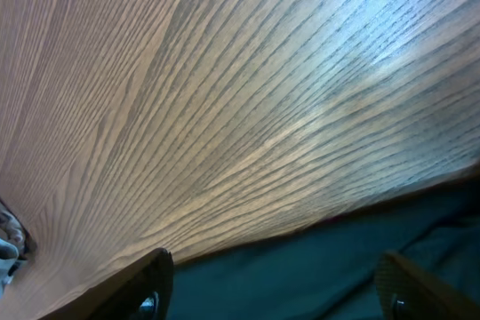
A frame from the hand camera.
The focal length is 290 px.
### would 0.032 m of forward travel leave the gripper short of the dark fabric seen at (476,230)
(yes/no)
yes

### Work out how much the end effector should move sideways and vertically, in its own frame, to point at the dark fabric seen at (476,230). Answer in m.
0.124 m right, then 0.042 m down

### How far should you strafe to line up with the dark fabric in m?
0.124 m right

